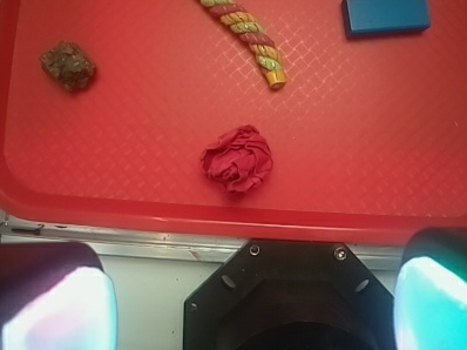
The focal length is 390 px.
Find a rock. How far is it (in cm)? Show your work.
Location: (67, 65)
Edge pixels: (50, 48), (88, 86)
Span in pixels = sqrt((88 - 50)**2 + (86 - 48)**2) = 54 px
Actual span ~ 3.8 cm
Depth = focal length * actual span / span in pixels = 390 * 3.8 / 54 = 27.4 cm
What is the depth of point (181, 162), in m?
0.286
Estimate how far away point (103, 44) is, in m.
0.297
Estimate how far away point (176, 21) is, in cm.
29.7
